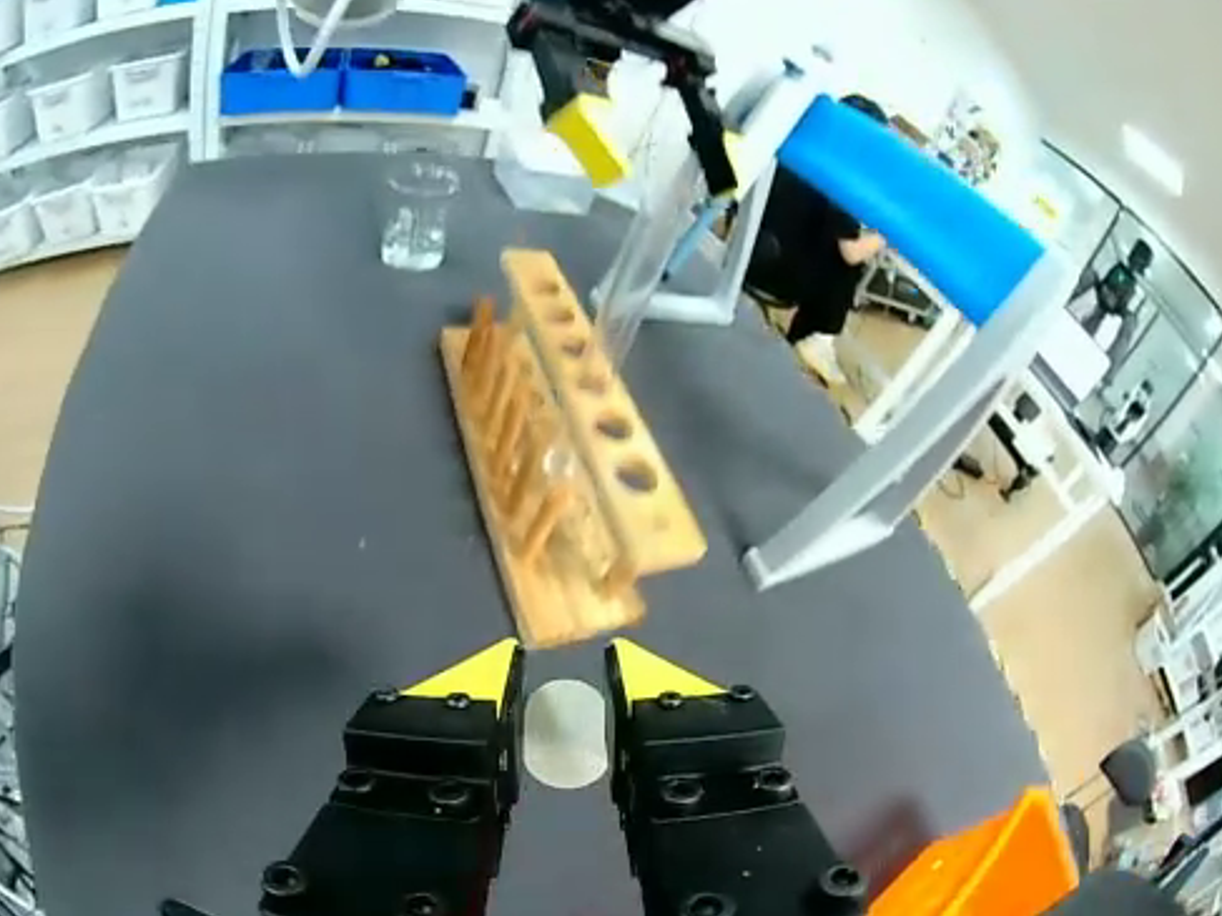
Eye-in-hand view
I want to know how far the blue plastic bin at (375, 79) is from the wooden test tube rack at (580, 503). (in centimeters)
Best guess: 169.3 centimeters.

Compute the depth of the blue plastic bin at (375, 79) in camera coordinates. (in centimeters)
Somewhere near 130.5 centimeters.

